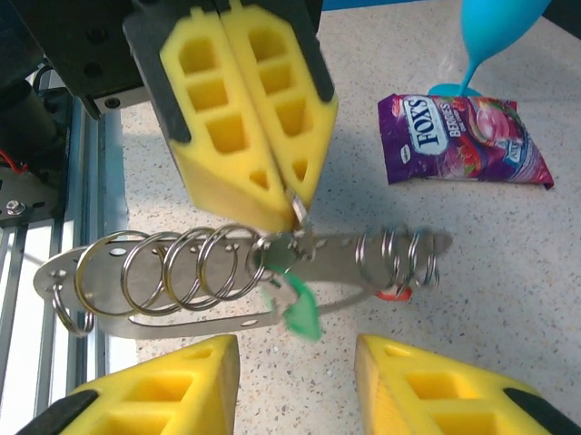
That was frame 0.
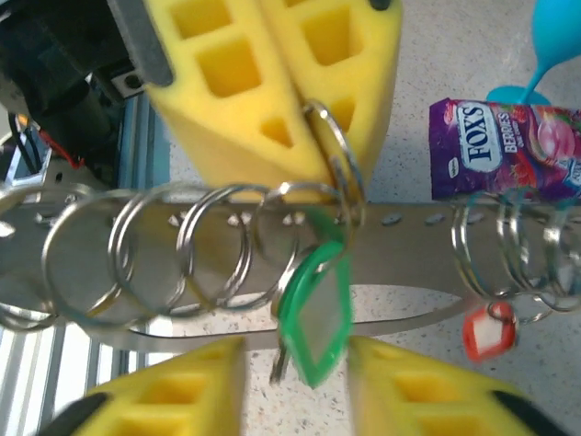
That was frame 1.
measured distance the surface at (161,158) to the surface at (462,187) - 311 mm.
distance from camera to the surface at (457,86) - 444 mm.
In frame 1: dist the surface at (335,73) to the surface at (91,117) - 353 mm.
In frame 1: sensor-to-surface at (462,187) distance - 337 mm.
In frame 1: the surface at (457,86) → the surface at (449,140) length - 118 mm.
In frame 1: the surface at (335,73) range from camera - 66 mm.
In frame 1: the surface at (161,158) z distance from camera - 395 mm.
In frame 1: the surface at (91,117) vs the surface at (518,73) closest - The surface at (91,117).
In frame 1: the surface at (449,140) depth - 372 mm.
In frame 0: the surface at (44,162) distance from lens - 347 mm.
